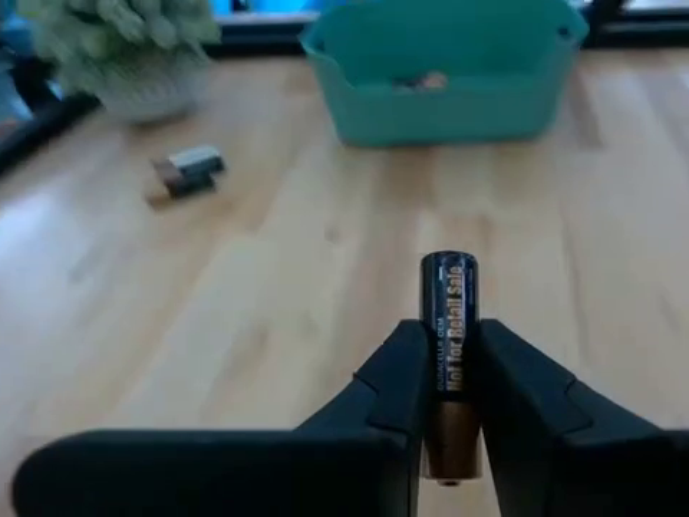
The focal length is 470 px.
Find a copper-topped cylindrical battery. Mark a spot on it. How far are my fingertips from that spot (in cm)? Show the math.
Where the fingertips would meet: pixel (454, 344), depth ≈ 11.0 cm
Copper-topped cylindrical battery: pixel (450, 310), depth ≈ 9.8 cm
Forward = object depth - fingertip depth = 9.8 - 11.0 = -1.2 cm
Right of the fingertips ≈ -0.2 cm
Down from the fingertips ≈ -0.9 cm
Total distance = √(forward² + right² + down²) = √((-1.2)² + (-0.2)² + (-0.9)²) = 1.5 cm
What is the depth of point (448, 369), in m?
0.094
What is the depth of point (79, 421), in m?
0.212
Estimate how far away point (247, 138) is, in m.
0.404
